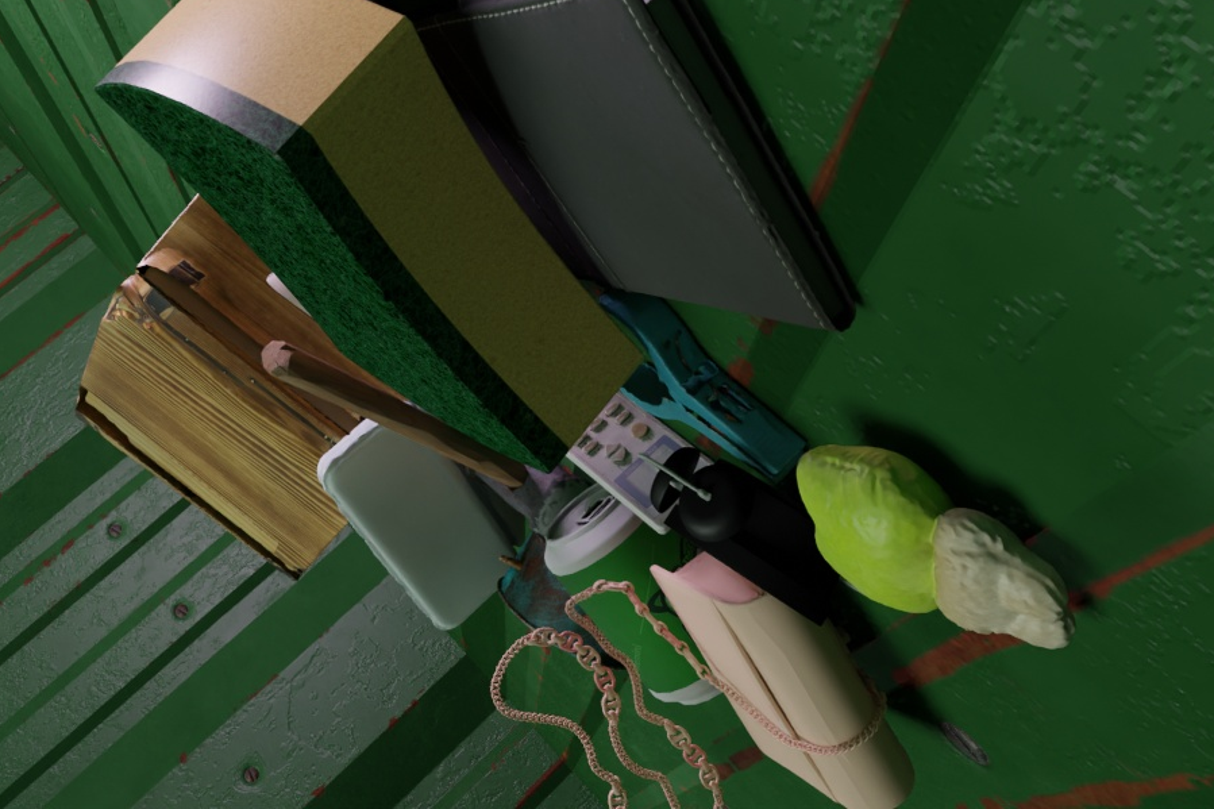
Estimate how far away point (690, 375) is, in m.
0.60
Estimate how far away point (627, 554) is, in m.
0.77
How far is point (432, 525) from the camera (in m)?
0.95
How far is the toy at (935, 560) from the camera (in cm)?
50.4
